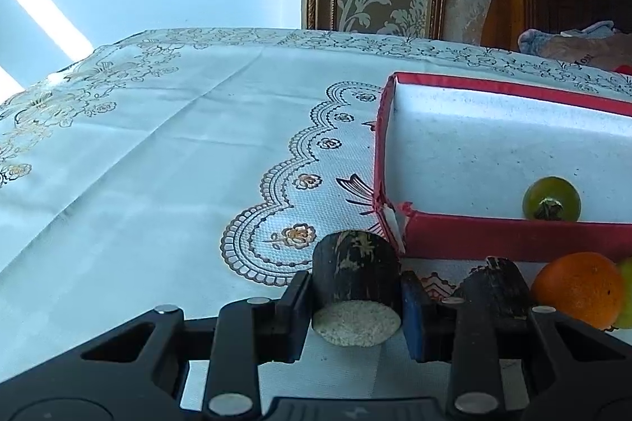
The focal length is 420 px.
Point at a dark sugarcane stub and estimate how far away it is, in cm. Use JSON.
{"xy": [354, 263], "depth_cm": 13.7}
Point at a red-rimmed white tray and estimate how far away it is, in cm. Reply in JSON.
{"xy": [460, 148], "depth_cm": 30.4}
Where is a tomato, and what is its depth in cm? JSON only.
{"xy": [550, 198], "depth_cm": 20.9}
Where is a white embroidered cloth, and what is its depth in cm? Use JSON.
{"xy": [183, 168], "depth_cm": 26.4}
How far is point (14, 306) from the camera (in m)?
0.148
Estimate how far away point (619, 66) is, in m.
0.965
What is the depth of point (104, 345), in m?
0.074
